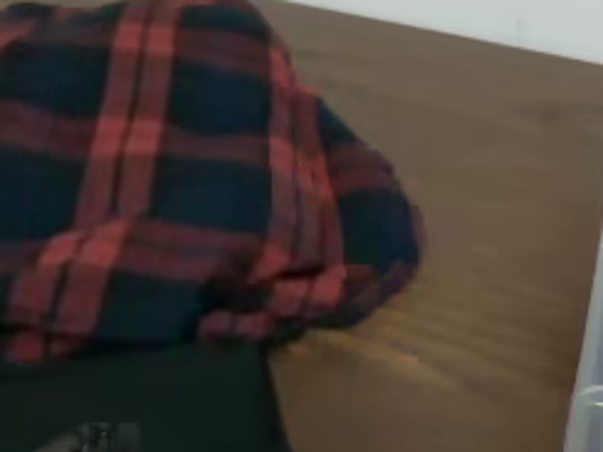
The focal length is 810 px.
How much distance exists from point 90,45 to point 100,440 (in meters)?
0.350

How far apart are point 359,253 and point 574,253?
0.370ft

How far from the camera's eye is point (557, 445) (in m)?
0.299

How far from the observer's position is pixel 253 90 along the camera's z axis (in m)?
0.416

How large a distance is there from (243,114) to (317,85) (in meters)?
0.139

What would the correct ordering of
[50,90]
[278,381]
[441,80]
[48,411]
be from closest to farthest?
[48,411] < [278,381] < [50,90] < [441,80]

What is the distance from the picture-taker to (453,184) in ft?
1.445

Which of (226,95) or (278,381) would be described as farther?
(226,95)

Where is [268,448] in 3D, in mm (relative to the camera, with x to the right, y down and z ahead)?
(-9, 72, 276)

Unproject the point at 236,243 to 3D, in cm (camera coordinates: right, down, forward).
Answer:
(-2.3, 0.6, 32.6)

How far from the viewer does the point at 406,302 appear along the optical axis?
364mm

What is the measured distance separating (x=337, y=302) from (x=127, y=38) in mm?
181

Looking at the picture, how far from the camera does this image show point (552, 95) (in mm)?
532

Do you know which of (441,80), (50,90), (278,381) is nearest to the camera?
(278,381)

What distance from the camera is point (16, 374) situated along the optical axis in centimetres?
30.7

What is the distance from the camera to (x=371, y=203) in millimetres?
389

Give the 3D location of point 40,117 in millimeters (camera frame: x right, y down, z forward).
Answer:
(-109, -48, 381)

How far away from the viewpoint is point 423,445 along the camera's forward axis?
30.1cm

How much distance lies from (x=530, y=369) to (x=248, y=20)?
0.243 metres

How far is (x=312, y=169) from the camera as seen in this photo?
15.56 inches

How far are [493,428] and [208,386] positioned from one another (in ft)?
0.349

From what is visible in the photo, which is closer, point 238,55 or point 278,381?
point 278,381
